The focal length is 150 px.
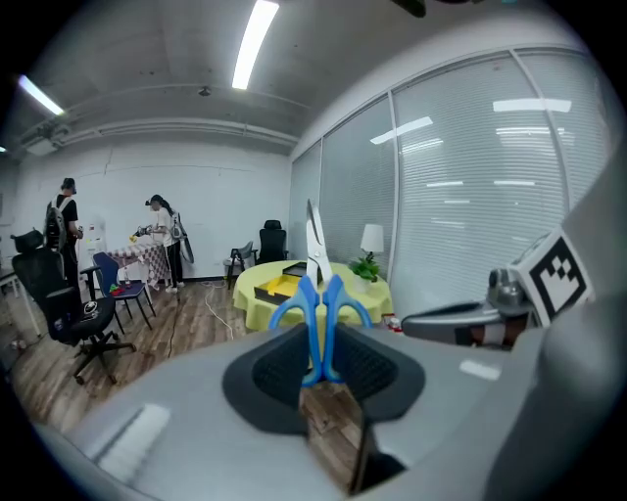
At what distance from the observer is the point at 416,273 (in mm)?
912

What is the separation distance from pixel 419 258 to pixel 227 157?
3.37 meters

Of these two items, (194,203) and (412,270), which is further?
(194,203)

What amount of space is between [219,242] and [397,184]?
9.501ft

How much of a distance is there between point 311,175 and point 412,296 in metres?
2.05

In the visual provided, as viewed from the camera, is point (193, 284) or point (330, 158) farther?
point (193, 284)

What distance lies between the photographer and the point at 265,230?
280.3 centimetres

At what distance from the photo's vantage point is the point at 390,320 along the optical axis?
2.926 feet

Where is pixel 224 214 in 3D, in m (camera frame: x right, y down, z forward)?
(-1.711, -0.666, 2.492)

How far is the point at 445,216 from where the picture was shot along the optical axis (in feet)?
2.40

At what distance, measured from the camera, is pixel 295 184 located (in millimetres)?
2660

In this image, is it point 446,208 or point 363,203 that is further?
point 363,203

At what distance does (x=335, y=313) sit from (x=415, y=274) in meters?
1.07

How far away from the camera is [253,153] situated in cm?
255.1

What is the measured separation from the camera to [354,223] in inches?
56.15

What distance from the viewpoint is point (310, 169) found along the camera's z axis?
2149 mm

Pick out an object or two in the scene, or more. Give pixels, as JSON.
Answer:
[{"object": "scissors", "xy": [318, 314]}]

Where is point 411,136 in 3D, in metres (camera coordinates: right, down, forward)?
(0.721, -0.853, 0.826)
